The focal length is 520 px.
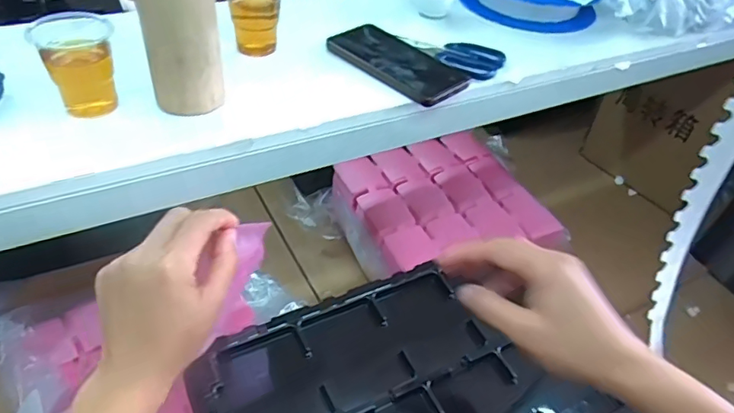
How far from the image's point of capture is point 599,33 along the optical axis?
74.2 centimetres

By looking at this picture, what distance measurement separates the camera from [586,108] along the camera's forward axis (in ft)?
3.838

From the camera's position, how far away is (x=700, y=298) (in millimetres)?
956

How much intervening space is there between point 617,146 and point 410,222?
0.561m

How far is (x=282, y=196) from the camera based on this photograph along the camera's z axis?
3.552 feet

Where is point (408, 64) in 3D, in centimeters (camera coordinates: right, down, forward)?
(4.6, -15.7, 57.9)

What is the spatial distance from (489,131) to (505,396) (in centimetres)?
74.8

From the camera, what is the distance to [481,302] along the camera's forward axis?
383 mm

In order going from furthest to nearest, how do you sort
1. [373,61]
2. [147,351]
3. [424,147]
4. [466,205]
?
[424,147]
[466,205]
[373,61]
[147,351]

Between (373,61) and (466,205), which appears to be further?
(466,205)

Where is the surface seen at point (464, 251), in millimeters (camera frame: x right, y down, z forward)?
(74, 34, 398)

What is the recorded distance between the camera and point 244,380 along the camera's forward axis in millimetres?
527

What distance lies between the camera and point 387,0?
0.685 meters

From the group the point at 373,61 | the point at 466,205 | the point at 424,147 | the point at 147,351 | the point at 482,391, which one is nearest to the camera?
the point at 147,351

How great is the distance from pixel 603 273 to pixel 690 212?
86.9 cm

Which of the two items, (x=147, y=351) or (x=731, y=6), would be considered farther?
(x=731, y=6)

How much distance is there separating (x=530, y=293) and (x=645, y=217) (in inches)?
35.56

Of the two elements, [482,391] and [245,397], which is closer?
[245,397]

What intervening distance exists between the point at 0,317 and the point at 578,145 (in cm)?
114.4

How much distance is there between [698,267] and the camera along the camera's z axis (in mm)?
964

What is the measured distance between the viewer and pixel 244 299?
85.4 centimetres

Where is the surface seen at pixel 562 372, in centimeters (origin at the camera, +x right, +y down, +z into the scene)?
(13.1, 11.1, 35.1)

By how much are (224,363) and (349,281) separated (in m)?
0.463
